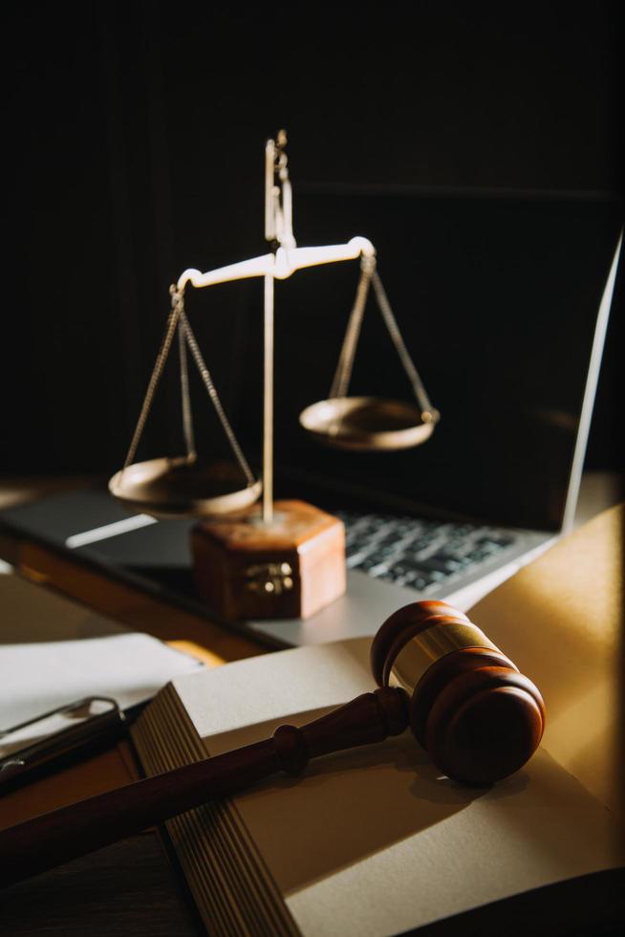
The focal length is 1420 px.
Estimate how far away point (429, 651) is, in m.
0.584
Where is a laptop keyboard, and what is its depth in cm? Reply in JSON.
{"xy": [418, 547], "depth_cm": 84.2}
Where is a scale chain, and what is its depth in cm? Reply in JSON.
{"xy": [157, 370], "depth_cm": 72.6}
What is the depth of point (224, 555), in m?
0.763
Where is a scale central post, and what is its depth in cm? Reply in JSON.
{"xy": [269, 403], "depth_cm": 77.2}
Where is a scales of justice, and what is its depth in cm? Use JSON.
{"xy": [231, 490], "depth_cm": 74.0}
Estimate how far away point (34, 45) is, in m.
1.070
